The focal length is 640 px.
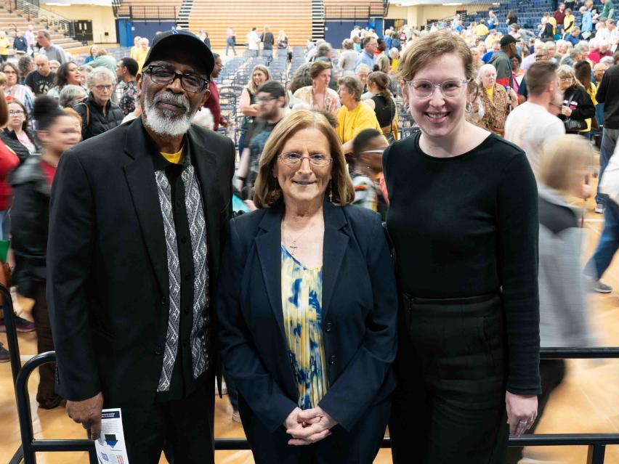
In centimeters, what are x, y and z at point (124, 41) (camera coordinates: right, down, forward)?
(-910, -940, 3139)

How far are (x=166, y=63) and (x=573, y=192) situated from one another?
68.6 inches

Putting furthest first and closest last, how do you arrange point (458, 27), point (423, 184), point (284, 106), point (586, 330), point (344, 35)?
point (344, 35) → point (458, 27) → point (284, 106) → point (586, 330) → point (423, 184)

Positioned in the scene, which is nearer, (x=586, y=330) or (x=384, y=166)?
(x=384, y=166)

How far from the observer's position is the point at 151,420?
1736mm

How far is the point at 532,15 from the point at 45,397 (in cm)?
2486

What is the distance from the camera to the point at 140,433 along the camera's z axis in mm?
1728

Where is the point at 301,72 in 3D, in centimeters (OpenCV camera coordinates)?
(-8, -175, 700)

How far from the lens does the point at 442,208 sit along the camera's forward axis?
1.64 m

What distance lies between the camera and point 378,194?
3059mm

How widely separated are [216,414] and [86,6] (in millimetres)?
39142

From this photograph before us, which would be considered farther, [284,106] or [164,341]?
[284,106]

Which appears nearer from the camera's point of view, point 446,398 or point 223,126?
point 446,398

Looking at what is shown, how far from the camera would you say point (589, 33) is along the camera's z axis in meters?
16.1

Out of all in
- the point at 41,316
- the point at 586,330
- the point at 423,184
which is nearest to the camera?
the point at 423,184

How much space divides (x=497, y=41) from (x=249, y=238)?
417 inches

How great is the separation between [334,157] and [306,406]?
0.70m

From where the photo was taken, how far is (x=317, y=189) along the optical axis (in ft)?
5.82

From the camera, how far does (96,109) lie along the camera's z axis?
5.18 metres

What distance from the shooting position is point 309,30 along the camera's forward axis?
93.7 feet

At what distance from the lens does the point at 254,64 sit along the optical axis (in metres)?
16.2

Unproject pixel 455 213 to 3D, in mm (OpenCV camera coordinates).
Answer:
(370, -48, 1629)

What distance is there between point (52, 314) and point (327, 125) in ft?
2.89
